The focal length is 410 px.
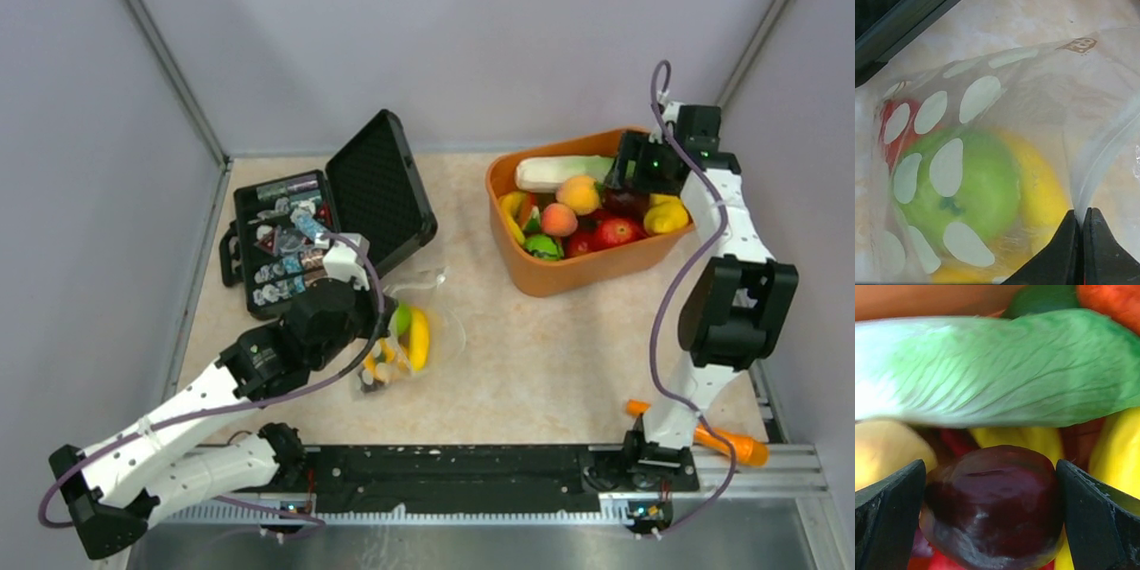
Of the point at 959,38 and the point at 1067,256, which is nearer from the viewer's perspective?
the point at 1067,256

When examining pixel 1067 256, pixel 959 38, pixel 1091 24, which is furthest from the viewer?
pixel 1091 24

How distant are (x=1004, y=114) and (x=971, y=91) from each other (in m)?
0.037

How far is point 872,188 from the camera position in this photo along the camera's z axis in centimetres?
34.4

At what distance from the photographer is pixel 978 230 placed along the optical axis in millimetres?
239

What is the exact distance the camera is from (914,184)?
0.270 meters

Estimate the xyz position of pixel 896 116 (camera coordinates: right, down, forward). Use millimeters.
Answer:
(-70, -18, 318)

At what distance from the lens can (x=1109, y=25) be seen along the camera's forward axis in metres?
0.427

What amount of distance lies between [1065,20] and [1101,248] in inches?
13.99

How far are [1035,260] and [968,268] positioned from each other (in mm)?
157

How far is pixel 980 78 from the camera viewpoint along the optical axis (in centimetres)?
27.0

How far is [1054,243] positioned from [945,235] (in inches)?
6.07

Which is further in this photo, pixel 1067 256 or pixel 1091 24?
pixel 1091 24

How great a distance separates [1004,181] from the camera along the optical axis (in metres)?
0.233

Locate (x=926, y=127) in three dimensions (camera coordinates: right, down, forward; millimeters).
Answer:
(-44, -9, 284)

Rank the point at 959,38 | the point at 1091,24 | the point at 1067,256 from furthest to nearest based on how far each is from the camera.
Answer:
the point at 1091,24 > the point at 959,38 > the point at 1067,256

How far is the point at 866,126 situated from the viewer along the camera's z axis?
366 mm

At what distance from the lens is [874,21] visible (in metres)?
0.302

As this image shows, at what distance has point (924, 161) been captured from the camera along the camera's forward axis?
27.1 centimetres

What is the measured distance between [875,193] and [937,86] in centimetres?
9.8

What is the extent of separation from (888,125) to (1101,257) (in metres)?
0.253

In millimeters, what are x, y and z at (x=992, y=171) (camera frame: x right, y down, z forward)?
(-2, 17, 238)
